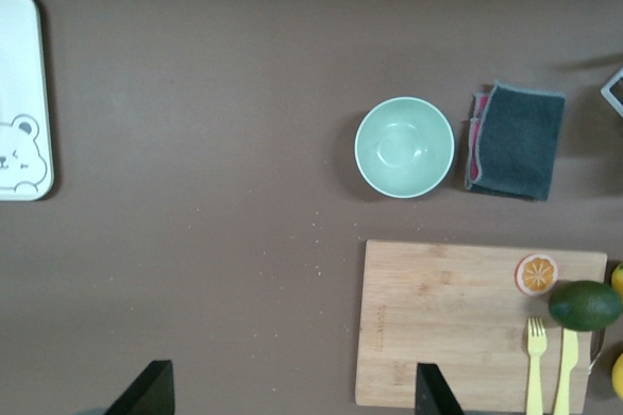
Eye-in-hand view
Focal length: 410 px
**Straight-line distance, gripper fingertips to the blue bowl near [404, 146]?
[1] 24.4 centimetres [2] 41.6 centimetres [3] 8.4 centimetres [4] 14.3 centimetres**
2

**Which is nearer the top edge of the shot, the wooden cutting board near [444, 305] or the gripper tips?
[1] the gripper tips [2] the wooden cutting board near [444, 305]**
2

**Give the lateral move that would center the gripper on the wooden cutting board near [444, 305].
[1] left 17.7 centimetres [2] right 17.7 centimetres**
2

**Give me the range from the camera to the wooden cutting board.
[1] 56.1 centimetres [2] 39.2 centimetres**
1

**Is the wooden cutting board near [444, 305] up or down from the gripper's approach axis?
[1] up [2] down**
2

